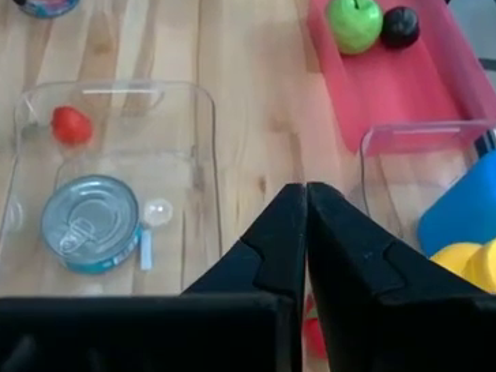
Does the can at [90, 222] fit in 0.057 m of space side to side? no
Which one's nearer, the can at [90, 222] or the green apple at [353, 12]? can
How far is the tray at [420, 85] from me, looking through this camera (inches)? 23.9
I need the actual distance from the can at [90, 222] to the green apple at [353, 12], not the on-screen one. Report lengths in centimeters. 39.1
